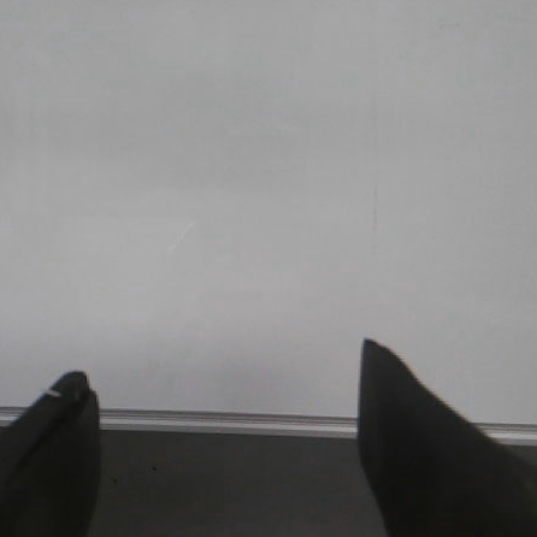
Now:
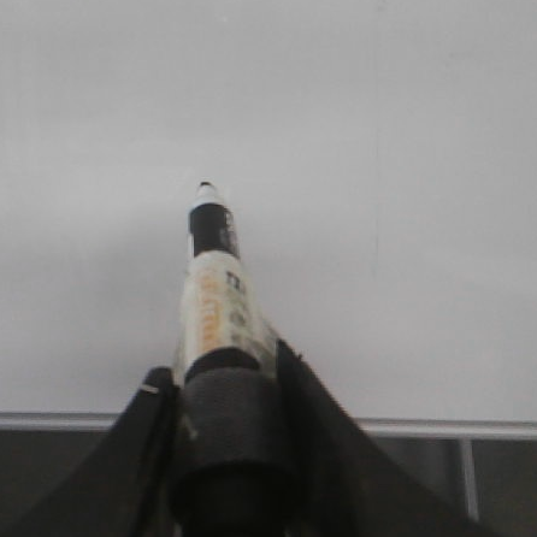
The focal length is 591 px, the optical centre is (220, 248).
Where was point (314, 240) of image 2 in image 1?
[316, 213]
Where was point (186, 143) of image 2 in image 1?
[195, 108]
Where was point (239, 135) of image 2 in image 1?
[245, 100]
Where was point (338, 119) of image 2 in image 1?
[339, 85]
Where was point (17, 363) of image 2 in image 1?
[18, 350]
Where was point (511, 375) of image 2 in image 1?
[514, 371]
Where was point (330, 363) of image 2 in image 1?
[332, 354]
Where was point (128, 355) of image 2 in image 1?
[129, 343]
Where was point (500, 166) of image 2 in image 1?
[492, 136]
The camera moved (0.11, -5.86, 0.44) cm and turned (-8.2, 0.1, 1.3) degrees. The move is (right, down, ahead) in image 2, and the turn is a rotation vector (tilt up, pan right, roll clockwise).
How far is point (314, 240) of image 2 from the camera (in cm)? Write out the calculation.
Same point in image 1: (316, 213)
Lens distortion: small
With the camera's turn undone = (316, 213) rotated by (8.2, -0.1, -1.3) degrees = (315, 125)
Shift in y = 125 − 240 = -115 px
Pixels from centre = 125 − 248 = -123 px
Depth = (focal length × move down − pixels from centre × move ahead) ÷ shift = (591 × (-5.86) − (-123) × 0.44) ÷ (-115) = (-3463.26 − (-54.12)) ÷ (-115) = -3409.14 ÷ (-115) = 29.6 cm
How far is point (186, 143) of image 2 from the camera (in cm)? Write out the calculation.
Same point in image 1: (195, 108)
Lens distortion: small
With the camera's turn undone = (195, 108) rotated by (8.2, -0.1, -1.3) degrees = (188, 16)
Shift in y = 16 − 143 = -127 px
Pixels from centre = 16 − 248 = -232 px
Depth = (focal length × move down − pixels from centre × move ahead) ÷ shift = (591 × (-5.86) − (-232) × 0.44) ÷ (-127) = (-3463.26 − (-102.08)) ÷ (-127) = -3361.18 ÷ (-127) = 26.5 cm
